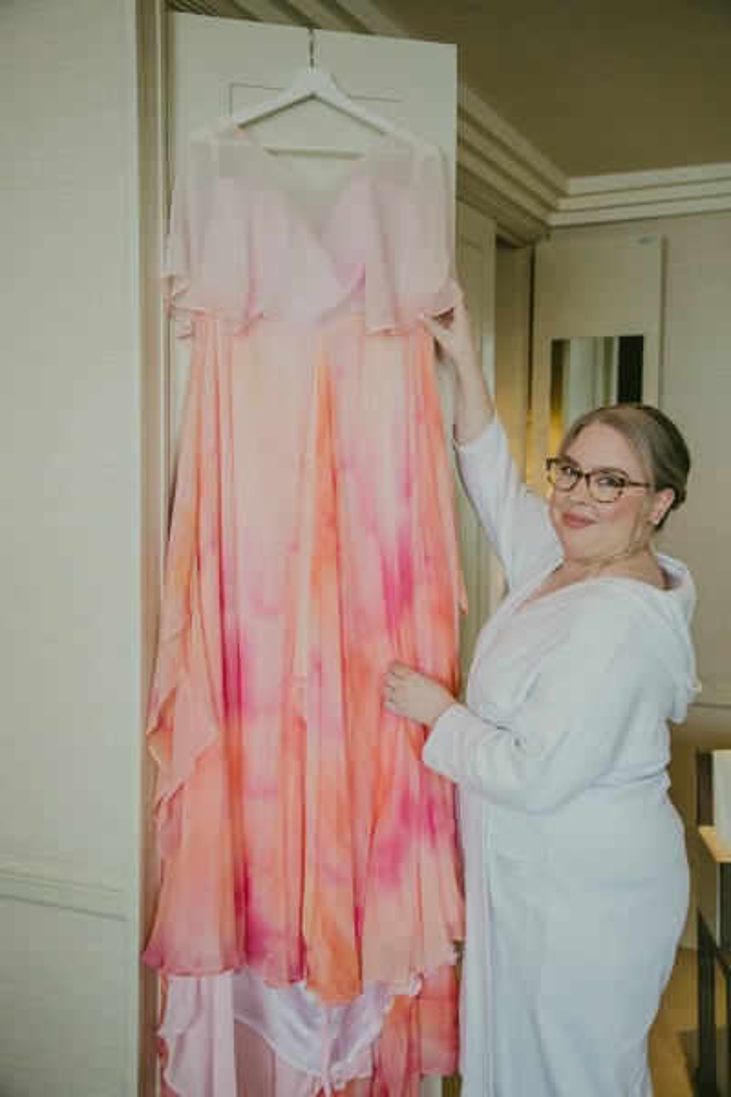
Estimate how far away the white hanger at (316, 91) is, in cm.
150.8
